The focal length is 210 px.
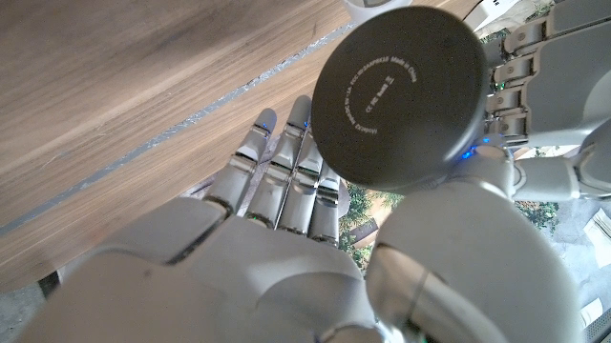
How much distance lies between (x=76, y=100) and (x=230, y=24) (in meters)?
0.154

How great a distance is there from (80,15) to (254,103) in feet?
0.755

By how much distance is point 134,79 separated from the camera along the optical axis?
20.7 cm

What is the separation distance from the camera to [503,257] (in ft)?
0.160

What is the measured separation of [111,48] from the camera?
0.173 meters

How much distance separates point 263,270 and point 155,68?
23.8cm

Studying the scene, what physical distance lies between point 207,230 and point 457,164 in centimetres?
9.5

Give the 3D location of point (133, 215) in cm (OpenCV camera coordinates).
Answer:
(-40.6, 7.8, 49.3)

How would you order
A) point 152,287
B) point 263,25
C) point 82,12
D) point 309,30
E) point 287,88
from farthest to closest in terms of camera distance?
1. point 287,88
2. point 309,30
3. point 263,25
4. point 82,12
5. point 152,287

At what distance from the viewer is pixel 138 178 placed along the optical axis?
1.200 ft

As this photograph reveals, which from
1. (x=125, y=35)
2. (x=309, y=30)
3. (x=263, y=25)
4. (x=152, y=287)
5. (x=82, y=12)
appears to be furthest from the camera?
(x=309, y=30)

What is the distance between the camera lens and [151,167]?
35.7cm

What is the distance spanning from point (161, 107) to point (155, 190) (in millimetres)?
253

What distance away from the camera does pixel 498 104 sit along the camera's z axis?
0.163 meters

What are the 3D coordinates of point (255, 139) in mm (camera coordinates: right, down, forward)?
(-31, -21, 123)

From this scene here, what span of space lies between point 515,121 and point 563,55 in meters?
0.042

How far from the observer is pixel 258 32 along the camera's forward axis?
0.244 m

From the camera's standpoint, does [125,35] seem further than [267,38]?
No

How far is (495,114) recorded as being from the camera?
166 millimetres

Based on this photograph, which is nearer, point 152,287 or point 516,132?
point 152,287

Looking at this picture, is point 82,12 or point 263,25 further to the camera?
point 263,25

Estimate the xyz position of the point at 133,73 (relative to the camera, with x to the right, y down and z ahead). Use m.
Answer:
(-0.166, -0.092, 0.201)

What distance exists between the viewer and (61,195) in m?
0.292
